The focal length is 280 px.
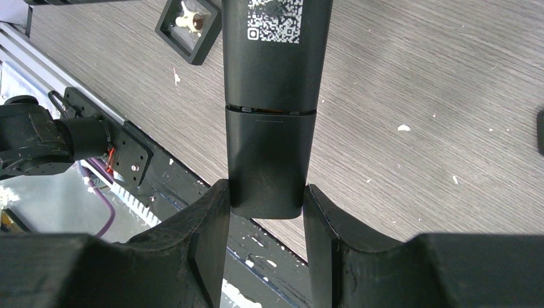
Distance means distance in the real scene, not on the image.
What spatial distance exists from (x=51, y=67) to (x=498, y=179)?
25.20 inches

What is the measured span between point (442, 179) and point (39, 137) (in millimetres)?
445

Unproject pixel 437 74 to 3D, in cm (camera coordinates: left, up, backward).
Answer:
(-14.5, 7.2, -24.4)

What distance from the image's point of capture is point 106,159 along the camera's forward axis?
43.7cm

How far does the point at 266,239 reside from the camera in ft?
1.16

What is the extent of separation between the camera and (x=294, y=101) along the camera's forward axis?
11.1 cm

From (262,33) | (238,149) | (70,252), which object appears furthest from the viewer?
(238,149)

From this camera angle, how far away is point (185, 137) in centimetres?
37.7

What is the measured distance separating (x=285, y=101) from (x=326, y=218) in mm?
49

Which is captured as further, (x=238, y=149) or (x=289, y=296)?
(x=289, y=296)

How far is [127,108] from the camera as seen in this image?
413 millimetres

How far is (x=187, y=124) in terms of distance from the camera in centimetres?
37.2

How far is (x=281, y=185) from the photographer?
13.1 centimetres

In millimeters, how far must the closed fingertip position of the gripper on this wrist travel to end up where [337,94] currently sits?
169

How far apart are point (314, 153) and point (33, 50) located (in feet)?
1.73

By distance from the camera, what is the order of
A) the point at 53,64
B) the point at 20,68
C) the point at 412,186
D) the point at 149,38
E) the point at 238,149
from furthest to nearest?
the point at 20,68 → the point at 53,64 → the point at 149,38 → the point at 412,186 → the point at 238,149

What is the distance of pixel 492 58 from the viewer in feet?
0.74

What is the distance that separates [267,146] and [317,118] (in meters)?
0.18

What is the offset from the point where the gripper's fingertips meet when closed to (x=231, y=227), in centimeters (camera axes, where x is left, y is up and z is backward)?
(5.3, -8.0, -22.2)

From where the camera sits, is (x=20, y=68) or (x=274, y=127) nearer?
(x=274, y=127)

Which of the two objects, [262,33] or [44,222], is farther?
[44,222]

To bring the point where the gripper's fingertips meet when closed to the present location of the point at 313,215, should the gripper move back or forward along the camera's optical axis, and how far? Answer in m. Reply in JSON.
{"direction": "back", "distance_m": 0.051}

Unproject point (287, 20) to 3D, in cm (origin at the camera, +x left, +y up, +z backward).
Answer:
(-0.5, 4.6, -9.5)

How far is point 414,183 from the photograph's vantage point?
269 millimetres

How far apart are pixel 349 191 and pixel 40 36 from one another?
561 mm

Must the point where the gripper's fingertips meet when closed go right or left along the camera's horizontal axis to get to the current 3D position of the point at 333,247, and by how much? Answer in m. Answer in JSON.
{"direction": "right", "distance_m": 0.017}

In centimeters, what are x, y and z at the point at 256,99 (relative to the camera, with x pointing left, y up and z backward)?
(0.7, 2.2, -11.1)
